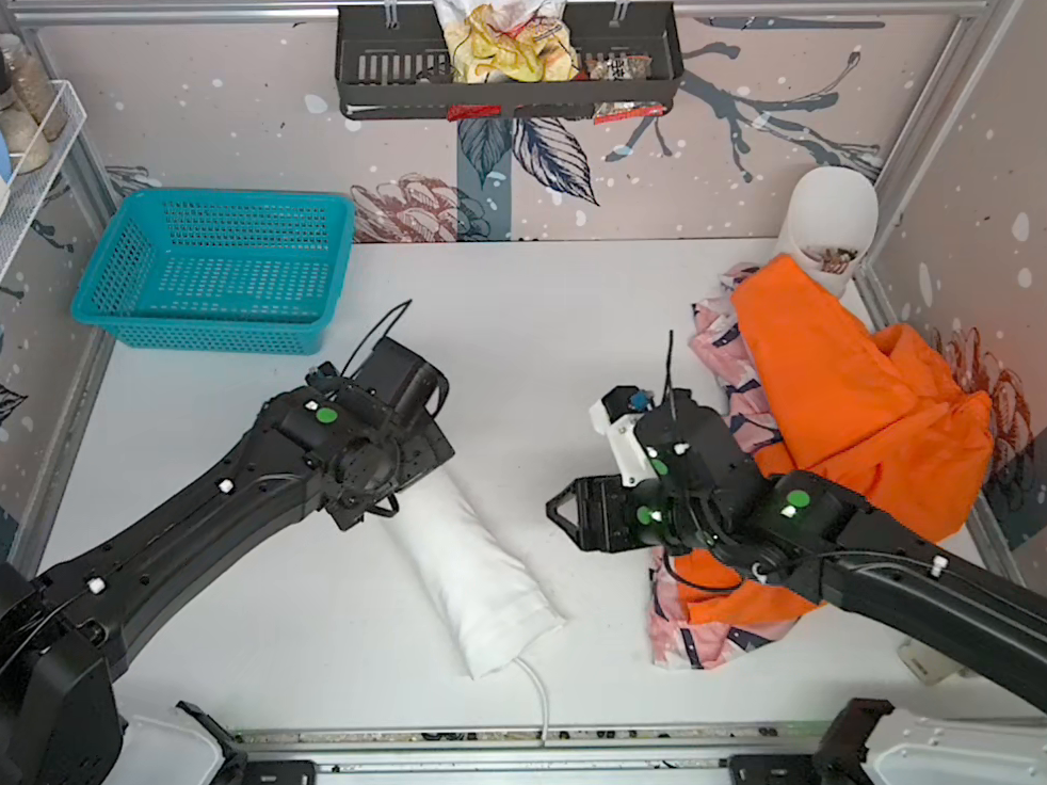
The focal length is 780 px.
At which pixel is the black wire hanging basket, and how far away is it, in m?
(395, 60), 0.959 m
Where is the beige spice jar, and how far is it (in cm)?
(33, 119), 86.9 cm
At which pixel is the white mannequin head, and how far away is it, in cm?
(832, 215), 112.3 cm
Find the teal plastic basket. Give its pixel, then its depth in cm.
(248, 272), 121.4 cm
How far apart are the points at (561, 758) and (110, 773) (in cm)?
48.3
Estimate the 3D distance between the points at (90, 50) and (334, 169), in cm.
36.2
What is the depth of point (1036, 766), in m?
0.515
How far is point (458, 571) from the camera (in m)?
0.837
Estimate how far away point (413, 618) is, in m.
0.866
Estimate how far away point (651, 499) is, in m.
0.673
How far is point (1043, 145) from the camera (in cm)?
87.4
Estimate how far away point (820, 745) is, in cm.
68.6
